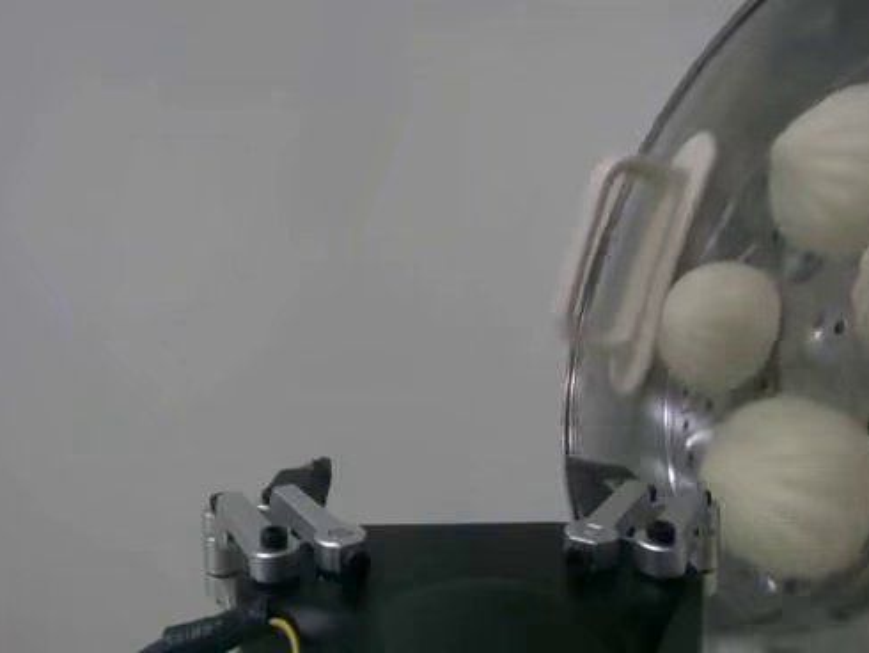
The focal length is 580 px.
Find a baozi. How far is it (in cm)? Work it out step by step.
Position in the image: (791, 483)
Endpoints: (753, 569), (827, 407)
Size in pixels = √((827 - 753)² + (569 - 407)²) = 178 px
Real size ≈ 7.5 cm
Depth = focal length × real size / size in pixels = 580 × 7.5 / 178 = 24.4 cm
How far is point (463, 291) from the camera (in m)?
0.600
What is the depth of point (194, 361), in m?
0.588
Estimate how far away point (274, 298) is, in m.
0.588
